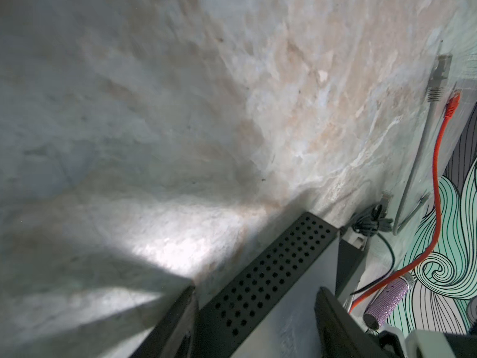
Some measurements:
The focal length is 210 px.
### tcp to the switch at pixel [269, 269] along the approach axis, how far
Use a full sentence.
The along-axis distance from the fingertips to the switch at pixel [269, 269] works out to 0.019 metres.

